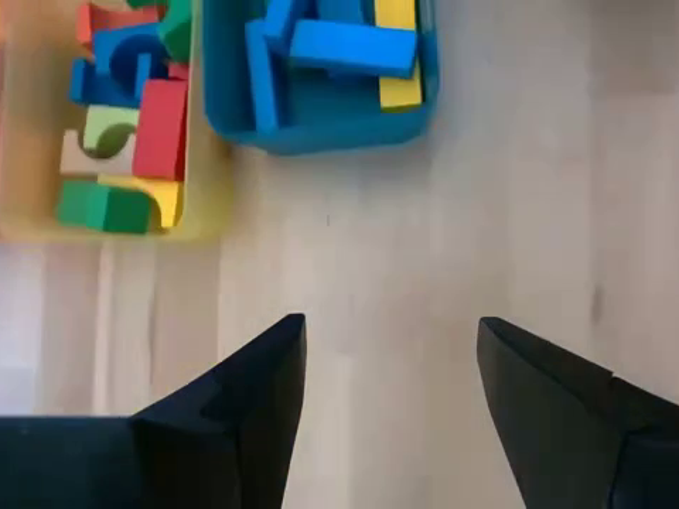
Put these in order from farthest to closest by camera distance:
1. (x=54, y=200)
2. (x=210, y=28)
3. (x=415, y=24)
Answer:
(x=54, y=200), (x=415, y=24), (x=210, y=28)

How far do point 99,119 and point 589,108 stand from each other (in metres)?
0.307

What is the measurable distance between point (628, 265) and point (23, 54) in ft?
1.274

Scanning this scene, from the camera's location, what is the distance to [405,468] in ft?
0.912

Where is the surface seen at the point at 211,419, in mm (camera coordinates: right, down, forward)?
(-17, 22, 60)

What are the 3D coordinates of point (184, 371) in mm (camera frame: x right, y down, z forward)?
(-106, 80, 311)

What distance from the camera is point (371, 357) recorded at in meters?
0.286

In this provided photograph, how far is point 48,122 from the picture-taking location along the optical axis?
302 mm

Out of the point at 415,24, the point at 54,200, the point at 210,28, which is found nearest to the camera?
the point at 210,28

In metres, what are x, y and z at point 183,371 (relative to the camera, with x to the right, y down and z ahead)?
(-0.107, 0.080, 0.311)

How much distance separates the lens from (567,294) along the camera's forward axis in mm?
267

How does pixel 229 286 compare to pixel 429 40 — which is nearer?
pixel 429 40

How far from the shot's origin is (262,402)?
0.069 meters

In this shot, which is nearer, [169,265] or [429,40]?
[429,40]

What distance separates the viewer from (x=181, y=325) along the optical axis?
0.313 metres

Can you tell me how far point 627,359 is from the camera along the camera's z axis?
0.258 meters

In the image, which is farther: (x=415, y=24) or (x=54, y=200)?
(x=54, y=200)

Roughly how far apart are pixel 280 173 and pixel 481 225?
0.134 metres

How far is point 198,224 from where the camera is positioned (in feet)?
0.904

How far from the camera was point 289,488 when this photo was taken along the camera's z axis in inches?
11.47

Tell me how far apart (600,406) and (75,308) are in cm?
35.2

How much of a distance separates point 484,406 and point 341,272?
4.67 inches
